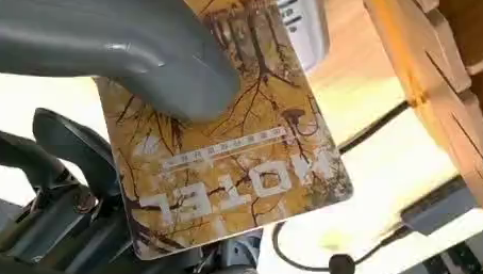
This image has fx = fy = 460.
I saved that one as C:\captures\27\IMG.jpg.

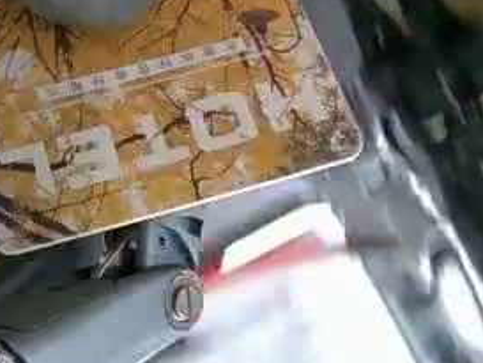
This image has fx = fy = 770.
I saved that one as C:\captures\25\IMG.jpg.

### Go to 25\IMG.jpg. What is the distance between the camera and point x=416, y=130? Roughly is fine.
204 centimetres

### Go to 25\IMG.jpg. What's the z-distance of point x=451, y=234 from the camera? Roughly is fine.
197 centimetres

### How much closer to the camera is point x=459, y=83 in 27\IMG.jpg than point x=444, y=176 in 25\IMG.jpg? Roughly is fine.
189 centimetres

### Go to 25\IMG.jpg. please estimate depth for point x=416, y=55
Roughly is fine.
208 centimetres

